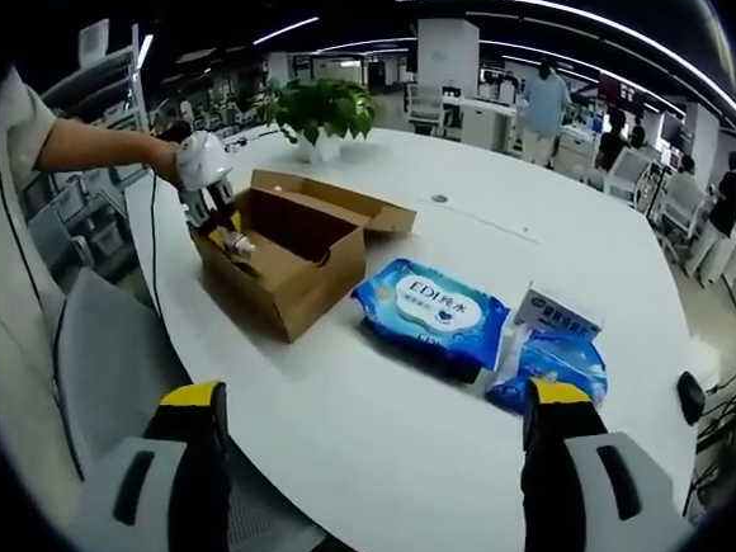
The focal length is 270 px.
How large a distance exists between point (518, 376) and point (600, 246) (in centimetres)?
47.2

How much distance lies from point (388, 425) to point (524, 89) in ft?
9.65

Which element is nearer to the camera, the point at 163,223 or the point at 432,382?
the point at 432,382

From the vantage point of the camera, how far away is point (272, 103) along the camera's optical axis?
0.68 metres

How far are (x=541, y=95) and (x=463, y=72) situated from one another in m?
3.43

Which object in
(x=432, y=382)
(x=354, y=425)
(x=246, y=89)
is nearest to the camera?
(x=354, y=425)

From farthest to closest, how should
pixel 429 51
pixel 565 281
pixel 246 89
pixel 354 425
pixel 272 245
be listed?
pixel 246 89
pixel 429 51
pixel 272 245
pixel 565 281
pixel 354 425

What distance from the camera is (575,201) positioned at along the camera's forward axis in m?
0.61

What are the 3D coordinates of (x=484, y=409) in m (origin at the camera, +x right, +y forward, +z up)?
(0.125, 0.246, -0.146)

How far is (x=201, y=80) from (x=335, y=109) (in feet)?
20.12

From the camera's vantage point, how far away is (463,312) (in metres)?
0.30

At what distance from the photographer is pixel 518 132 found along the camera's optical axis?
2.29 m

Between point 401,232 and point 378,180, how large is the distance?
0.845 ft

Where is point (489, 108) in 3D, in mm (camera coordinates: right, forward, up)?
(1375, 2391, 1907)

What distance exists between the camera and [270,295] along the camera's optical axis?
0.27 m

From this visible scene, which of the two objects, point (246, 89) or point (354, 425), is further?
point (246, 89)

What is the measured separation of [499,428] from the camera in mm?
226

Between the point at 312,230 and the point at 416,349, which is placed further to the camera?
the point at 312,230

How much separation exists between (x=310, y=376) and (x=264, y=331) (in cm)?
9.5

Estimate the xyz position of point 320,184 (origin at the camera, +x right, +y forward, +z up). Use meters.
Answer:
(-0.108, 0.574, 0.206)

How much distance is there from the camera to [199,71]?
3.69 metres

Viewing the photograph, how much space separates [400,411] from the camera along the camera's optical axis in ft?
0.83

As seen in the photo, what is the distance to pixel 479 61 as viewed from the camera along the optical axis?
3.94m
